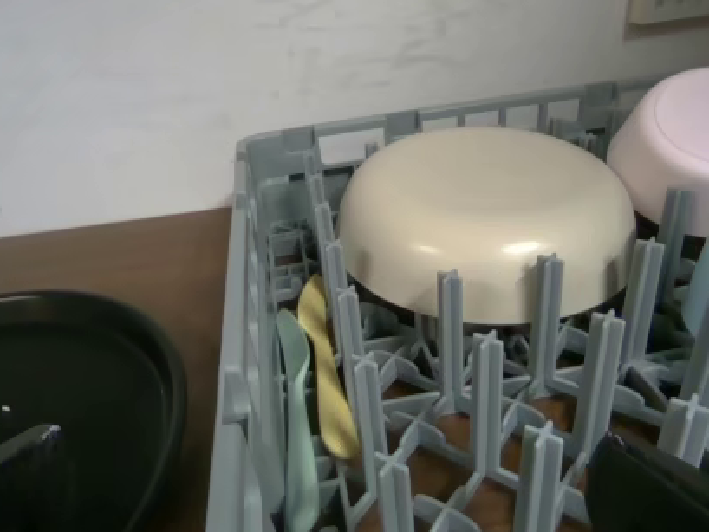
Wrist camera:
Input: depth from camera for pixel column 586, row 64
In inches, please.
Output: 22.9 in
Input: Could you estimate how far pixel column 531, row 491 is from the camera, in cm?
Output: 21.6 cm
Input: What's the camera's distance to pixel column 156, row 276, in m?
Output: 0.503 m
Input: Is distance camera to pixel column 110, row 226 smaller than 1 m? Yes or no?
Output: yes
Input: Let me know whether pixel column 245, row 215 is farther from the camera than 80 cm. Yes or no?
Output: no
